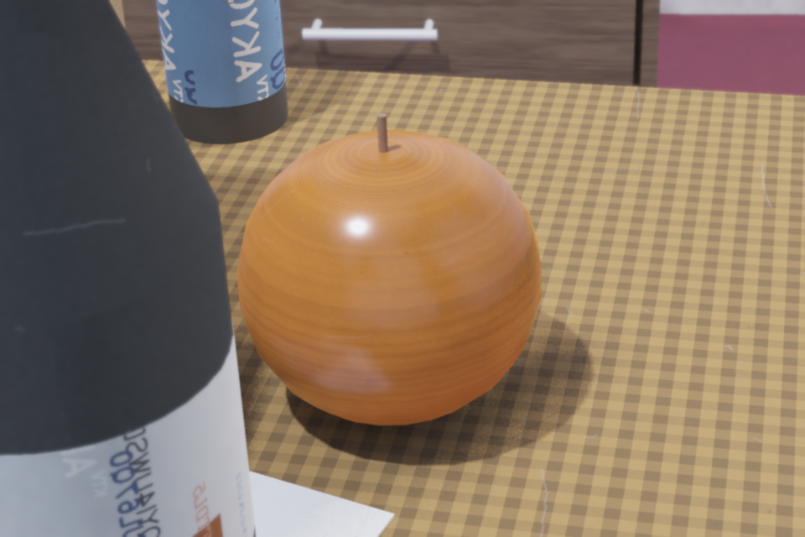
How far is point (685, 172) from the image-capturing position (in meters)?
0.569

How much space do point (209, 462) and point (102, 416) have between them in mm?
26

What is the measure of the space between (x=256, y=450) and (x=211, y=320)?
18.4cm

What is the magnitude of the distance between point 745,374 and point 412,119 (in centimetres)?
19.7

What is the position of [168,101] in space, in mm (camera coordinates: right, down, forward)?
(-91, -65, 637)

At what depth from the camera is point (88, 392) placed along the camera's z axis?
0.810 ft

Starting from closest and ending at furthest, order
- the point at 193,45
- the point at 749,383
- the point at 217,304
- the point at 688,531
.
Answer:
the point at 217,304, the point at 688,531, the point at 749,383, the point at 193,45

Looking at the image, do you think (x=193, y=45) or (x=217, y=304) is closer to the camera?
(x=217, y=304)

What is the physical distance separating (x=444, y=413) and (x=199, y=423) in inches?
6.87

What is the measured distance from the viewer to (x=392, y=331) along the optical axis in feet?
1.330

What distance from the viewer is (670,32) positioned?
104.56 inches

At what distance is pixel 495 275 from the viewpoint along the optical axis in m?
0.413

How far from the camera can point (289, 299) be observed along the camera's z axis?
16.21 inches

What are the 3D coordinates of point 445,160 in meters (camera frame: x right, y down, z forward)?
(0.011, -0.028, 0.423)

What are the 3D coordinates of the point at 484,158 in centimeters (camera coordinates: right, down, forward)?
(2.9, -3.9, 58.5)

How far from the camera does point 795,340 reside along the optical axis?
0.477 metres

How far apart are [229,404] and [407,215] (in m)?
0.141

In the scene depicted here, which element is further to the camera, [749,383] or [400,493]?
[749,383]

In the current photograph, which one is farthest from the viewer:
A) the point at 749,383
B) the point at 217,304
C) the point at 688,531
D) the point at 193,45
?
the point at 193,45

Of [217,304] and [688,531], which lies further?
[688,531]

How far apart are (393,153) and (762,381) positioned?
0.412ft

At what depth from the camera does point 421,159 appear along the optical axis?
16.60 inches

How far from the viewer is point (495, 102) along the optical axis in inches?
24.56
